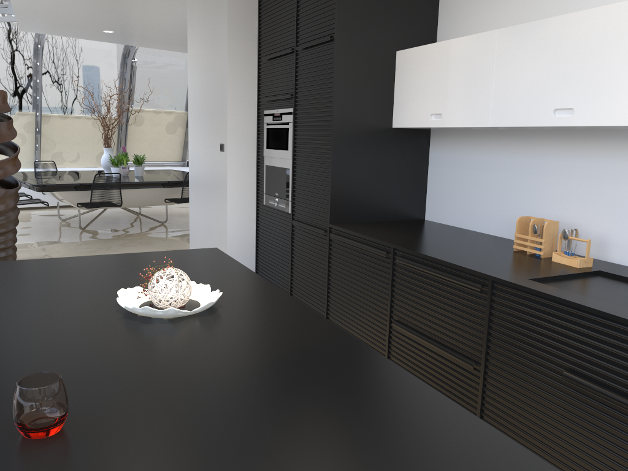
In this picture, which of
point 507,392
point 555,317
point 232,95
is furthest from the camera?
point 232,95

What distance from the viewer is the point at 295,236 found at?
426 centimetres

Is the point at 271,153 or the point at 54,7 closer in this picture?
the point at 271,153

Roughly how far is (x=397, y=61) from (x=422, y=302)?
1771 mm

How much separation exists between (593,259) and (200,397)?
236 centimetres

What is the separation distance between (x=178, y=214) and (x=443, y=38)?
22.9 feet

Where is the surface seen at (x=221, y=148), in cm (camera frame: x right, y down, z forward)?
(-84, -78, 491)

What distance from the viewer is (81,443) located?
1.01 meters

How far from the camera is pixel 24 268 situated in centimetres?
229

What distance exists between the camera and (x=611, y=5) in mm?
2333

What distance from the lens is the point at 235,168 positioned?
4828 mm

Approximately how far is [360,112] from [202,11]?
2.50 metres

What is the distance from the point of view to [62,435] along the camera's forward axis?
104cm

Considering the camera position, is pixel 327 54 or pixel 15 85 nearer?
pixel 327 54

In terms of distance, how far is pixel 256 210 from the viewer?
497cm

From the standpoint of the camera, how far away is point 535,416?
223 centimetres

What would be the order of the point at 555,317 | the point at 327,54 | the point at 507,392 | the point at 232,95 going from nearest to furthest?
the point at 555,317
the point at 507,392
the point at 327,54
the point at 232,95

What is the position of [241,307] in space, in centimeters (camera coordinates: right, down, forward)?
(-25, 24, 185)

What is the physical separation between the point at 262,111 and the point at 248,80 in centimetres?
30

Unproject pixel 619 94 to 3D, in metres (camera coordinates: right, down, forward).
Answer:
(1.30, -0.60, 2.32)

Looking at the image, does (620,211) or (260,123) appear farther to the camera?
(260,123)

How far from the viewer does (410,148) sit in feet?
12.9

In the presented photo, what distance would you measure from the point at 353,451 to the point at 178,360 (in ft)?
1.88
